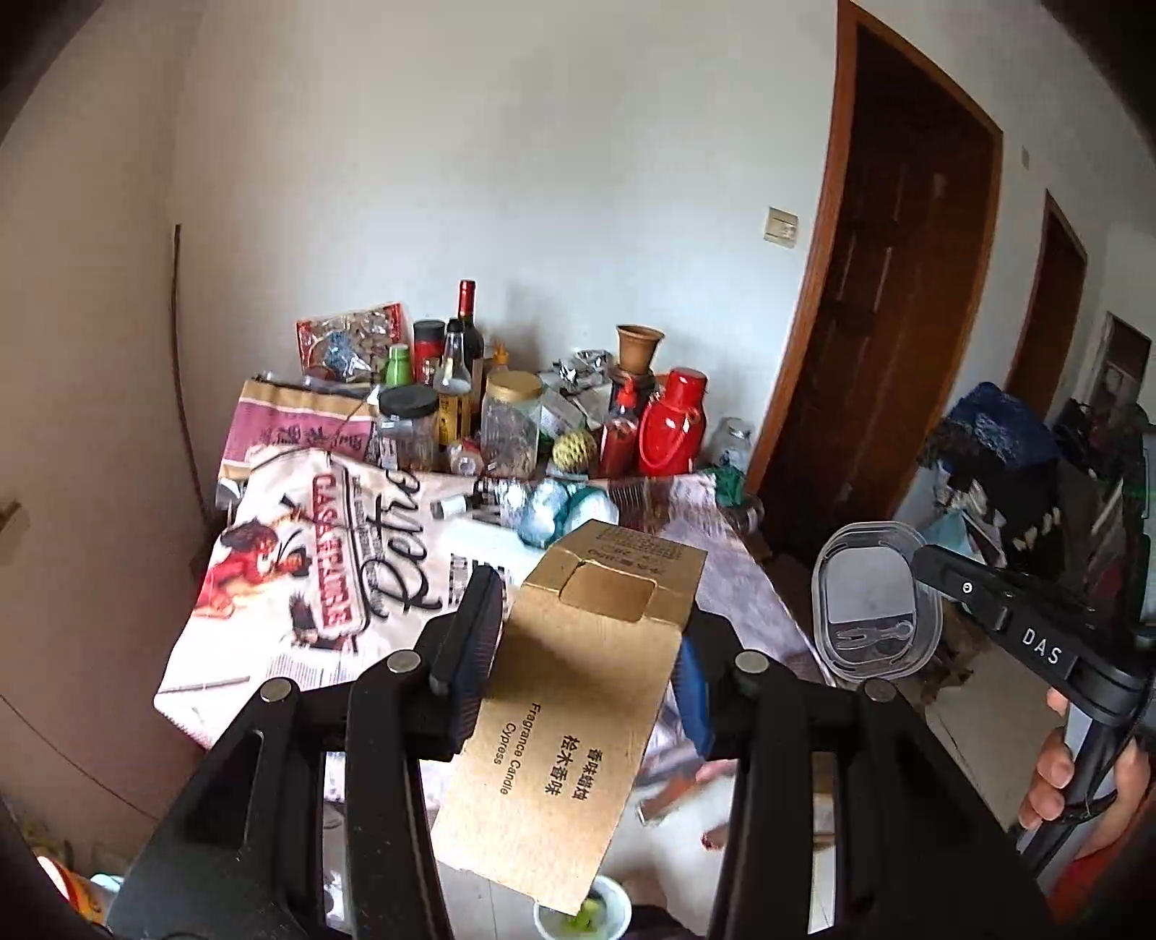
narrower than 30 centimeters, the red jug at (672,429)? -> yep
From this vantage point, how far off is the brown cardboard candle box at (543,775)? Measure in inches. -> ~3.3 inches
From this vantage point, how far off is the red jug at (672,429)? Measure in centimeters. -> ~69.3 centimeters
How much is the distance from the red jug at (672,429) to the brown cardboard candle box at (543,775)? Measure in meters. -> ~0.642 meters
